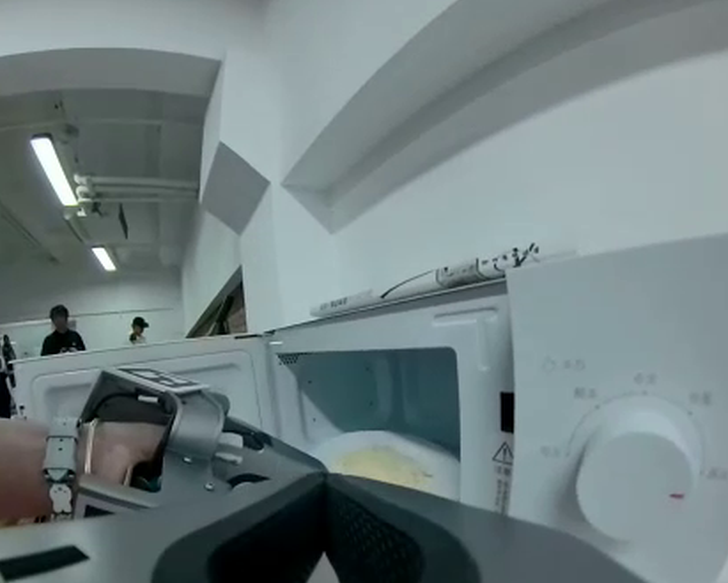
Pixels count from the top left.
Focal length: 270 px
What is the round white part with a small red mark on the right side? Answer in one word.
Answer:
Knob
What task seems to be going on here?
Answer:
Someone seems to be using a gripper to put something into a microwave or take it out.
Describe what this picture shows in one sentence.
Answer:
A dark gripper and a person's forearm are in front of an open white microwave with something yellow on a white plate inside, and two people are in the background of a white room.
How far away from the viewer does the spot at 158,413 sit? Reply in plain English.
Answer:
Close to 5.1 inches.
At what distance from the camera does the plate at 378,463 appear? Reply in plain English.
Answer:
I'd say 12.0 inches.
